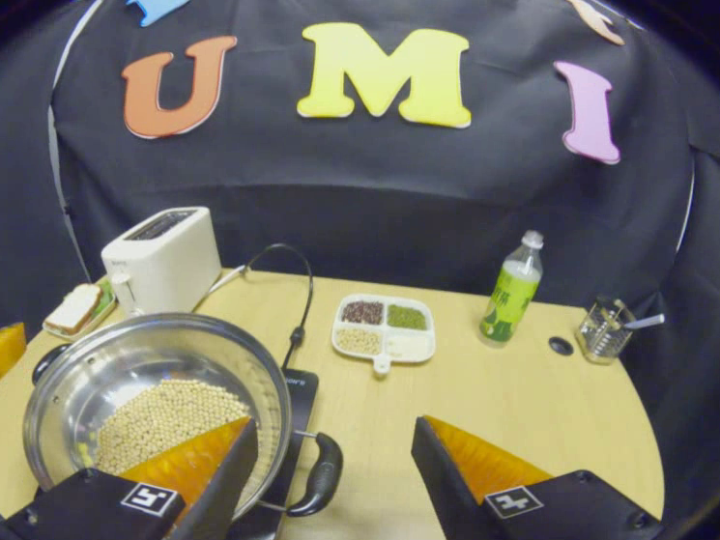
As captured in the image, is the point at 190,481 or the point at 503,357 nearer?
the point at 190,481

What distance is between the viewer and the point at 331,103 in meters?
0.561

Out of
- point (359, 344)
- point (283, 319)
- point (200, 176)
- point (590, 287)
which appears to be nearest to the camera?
point (359, 344)

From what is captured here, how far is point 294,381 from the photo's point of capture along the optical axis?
336 millimetres

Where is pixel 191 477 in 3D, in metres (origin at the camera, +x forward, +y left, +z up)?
(0.072, 0.057, -0.079)

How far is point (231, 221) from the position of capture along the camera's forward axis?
0.678 metres

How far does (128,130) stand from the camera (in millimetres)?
530

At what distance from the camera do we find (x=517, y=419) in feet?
1.126

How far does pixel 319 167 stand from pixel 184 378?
20.59 inches

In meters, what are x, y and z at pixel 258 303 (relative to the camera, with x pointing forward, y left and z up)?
(0.529, 0.180, -0.066)

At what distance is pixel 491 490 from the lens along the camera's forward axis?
0.070 meters

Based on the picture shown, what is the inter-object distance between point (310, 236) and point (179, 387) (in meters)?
0.495

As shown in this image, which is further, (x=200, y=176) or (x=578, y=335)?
(x=200, y=176)

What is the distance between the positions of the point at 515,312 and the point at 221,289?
527 millimetres

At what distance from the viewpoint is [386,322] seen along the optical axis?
49.5 cm

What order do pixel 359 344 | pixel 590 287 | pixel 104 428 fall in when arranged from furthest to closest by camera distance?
1. pixel 590 287
2. pixel 359 344
3. pixel 104 428

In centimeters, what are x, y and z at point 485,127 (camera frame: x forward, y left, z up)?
(56.9, -27.2, 35.3)

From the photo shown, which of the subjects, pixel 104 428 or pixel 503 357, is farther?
pixel 503 357

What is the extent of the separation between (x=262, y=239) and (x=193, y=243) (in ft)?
0.739

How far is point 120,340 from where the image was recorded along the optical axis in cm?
25.4

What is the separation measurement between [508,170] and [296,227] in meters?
0.501

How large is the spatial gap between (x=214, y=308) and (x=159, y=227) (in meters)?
0.199

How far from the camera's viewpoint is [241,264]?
2.391ft
